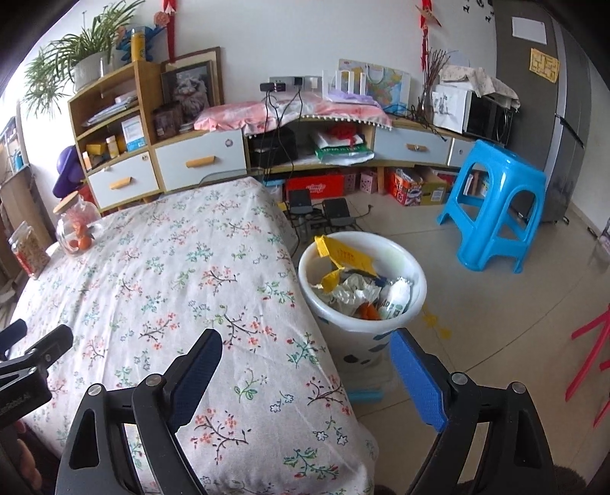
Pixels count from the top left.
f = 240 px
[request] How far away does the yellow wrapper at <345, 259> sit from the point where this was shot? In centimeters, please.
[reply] Roughly 34.4 centimeters
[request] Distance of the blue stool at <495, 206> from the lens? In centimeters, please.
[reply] Roughly 60.0 centimeters
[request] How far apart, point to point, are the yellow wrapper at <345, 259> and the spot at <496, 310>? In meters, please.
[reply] Roughly 0.678 meters
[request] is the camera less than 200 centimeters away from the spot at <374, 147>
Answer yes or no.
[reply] Yes
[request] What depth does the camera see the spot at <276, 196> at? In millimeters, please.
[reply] Roughly 1032 millimeters
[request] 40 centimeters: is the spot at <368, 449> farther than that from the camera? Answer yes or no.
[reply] No
